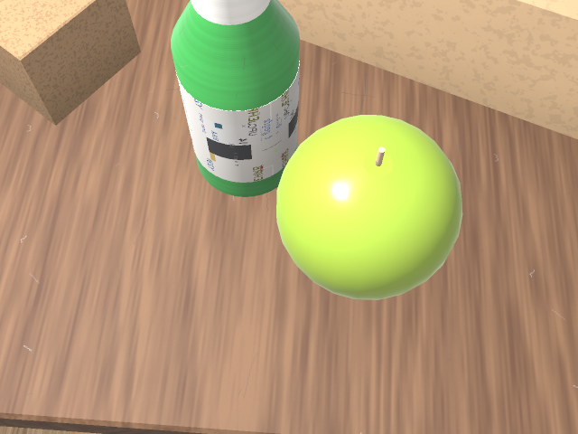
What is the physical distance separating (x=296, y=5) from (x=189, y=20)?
0.121 metres

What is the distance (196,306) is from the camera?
30.8 centimetres

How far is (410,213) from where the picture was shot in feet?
0.830

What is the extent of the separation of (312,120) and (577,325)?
0.541 feet

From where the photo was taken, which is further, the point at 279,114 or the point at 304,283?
the point at 304,283

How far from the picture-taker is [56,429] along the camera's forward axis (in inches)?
12.05

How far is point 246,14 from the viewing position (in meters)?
0.236

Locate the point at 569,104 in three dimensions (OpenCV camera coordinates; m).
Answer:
(0.140, -0.056, 0.332)

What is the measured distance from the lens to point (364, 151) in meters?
0.260

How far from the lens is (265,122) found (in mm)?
280

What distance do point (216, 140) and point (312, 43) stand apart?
0.386 ft

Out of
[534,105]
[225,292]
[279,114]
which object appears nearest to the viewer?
[279,114]

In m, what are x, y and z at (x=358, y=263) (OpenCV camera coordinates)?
(0.027, 0.018, 0.258)

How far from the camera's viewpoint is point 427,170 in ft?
0.853

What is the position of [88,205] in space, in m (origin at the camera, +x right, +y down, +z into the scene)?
(-0.100, -0.006, 0.331)

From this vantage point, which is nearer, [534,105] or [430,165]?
[430,165]

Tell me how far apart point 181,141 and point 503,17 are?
0.554 feet

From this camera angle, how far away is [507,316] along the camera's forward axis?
1.006 ft

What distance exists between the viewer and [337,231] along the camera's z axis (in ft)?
0.837

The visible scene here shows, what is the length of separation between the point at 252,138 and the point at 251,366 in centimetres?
10.1

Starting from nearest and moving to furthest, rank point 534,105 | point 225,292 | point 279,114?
1. point 279,114
2. point 225,292
3. point 534,105

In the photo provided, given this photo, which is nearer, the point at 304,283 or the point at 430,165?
the point at 430,165

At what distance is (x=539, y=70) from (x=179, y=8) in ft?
0.671
